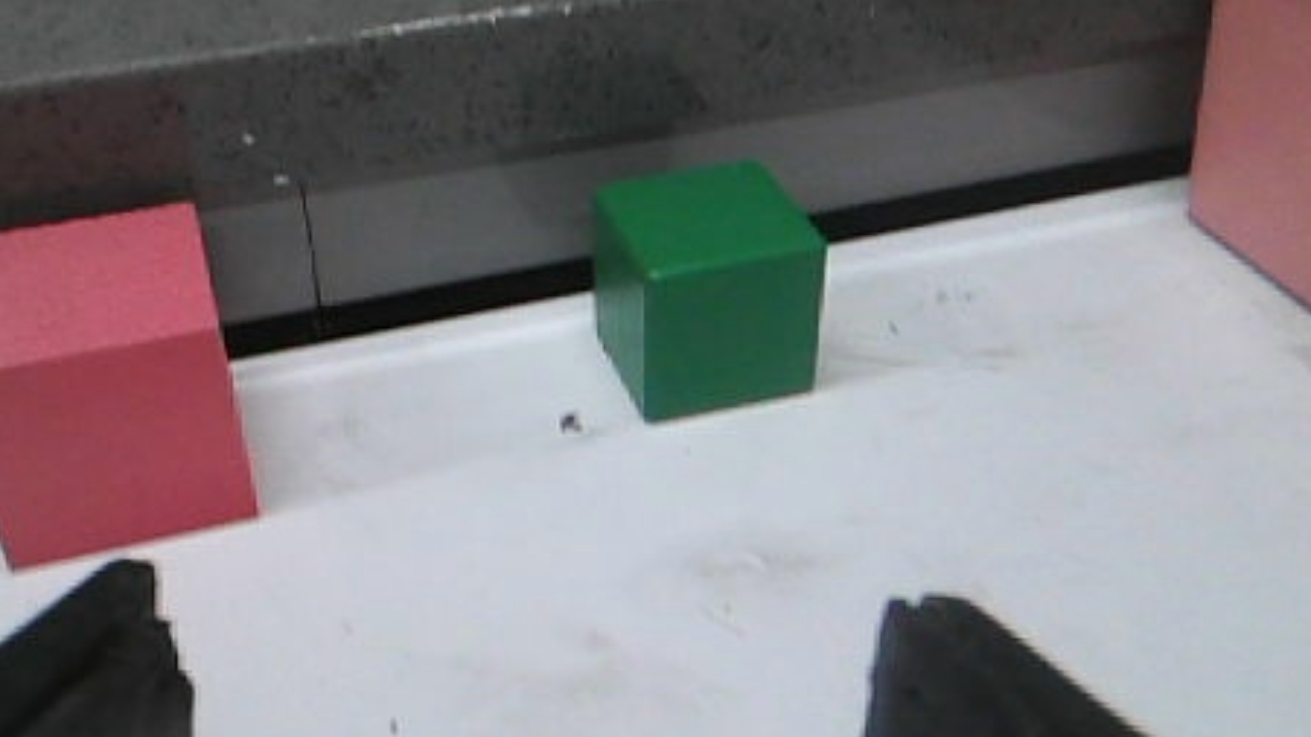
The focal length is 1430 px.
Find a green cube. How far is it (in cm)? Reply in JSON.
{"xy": [709, 254], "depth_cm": 35.7}
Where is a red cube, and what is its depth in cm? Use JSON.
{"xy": [80, 356], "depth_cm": 31.1}
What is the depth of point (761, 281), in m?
0.359
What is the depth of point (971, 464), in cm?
36.0
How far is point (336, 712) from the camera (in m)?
0.302
